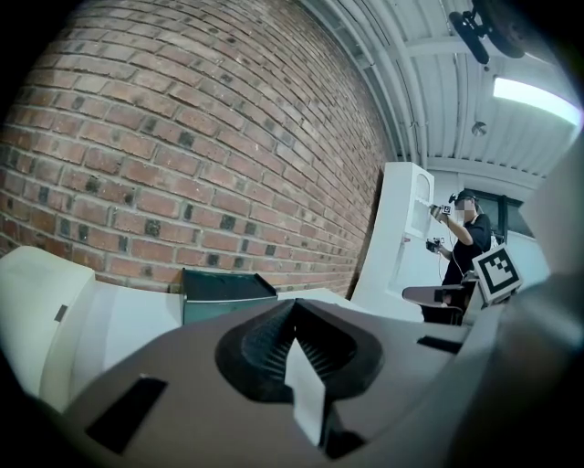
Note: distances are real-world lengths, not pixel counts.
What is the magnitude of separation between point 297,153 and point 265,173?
17.4cm

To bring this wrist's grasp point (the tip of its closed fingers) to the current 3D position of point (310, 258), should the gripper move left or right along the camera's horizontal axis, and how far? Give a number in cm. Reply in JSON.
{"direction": "right", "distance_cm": 8.0}

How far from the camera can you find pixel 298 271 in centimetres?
64.6

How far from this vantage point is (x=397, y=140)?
141.8 centimetres

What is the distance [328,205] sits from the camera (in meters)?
0.703

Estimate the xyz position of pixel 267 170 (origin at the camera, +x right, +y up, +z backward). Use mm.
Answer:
(-85, 212, -437)

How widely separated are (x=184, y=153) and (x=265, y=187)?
25.8 cm

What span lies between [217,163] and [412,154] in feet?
7.856

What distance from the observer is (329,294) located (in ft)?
2.300

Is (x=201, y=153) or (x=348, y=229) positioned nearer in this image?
(x=201, y=153)

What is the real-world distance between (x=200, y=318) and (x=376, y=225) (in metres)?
1.312

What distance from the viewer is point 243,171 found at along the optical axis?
15.05 inches

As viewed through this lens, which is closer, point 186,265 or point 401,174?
point 186,265

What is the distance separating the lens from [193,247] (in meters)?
0.332

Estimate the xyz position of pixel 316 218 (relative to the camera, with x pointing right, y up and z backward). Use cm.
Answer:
(11.0, 6.9, -65.5)

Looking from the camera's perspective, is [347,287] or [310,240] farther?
[347,287]

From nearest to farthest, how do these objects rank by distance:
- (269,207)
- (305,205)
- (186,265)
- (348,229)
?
(186,265)
(269,207)
(305,205)
(348,229)

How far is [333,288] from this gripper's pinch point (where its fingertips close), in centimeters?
95.5

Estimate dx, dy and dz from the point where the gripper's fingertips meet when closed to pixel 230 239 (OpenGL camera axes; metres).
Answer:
(-0.200, 0.033, -0.291)

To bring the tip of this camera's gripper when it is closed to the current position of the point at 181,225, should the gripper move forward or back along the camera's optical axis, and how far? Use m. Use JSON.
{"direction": "forward", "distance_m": 0.190}

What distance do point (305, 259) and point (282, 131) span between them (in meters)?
0.553

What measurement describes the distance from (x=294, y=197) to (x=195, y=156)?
362 millimetres

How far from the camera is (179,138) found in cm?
24.5

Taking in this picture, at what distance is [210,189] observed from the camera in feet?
1.092

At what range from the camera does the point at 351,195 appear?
860mm

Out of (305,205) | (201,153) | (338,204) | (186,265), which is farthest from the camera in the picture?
(338,204)

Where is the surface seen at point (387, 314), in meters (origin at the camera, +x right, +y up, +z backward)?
(0.746, -0.647, -0.879)
